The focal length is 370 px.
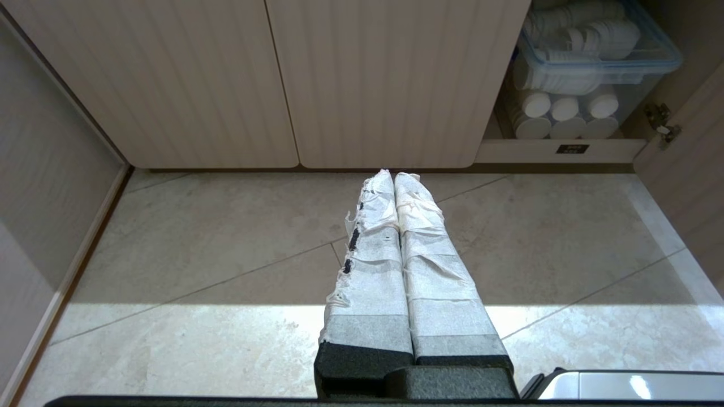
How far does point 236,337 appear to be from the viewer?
73.9 centimetres

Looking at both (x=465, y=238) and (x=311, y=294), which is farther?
(x=465, y=238)

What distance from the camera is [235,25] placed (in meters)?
0.618

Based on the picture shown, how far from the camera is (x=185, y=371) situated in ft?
2.298

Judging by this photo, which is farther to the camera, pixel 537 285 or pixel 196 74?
pixel 537 285

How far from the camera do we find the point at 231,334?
2.435 ft

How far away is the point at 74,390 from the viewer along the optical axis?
2.214 ft

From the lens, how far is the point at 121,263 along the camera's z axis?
83.6 centimetres

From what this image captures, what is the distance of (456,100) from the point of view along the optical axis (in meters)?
0.752

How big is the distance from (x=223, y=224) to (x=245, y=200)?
82mm

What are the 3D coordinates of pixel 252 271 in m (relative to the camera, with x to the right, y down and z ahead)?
(-0.248, 0.138, 0.825)

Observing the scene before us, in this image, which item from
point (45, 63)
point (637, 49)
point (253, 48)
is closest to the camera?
point (253, 48)

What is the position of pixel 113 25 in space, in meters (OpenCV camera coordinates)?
(-0.423, -0.312, 0.617)

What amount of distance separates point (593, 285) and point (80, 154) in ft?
3.856

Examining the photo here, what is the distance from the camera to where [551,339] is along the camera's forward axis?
729 mm

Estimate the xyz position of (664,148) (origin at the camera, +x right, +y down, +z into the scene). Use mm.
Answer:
(678, -138, 821)

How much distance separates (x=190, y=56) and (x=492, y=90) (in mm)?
577

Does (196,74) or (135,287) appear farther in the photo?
(135,287)

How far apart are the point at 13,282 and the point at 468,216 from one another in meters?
0.942

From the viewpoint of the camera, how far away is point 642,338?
2.383 feet

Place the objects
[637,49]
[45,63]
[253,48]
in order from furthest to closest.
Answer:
[637,49] > [45,63] > [253,48]

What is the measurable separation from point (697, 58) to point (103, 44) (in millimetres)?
1141

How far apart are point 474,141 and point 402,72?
0.261 metres
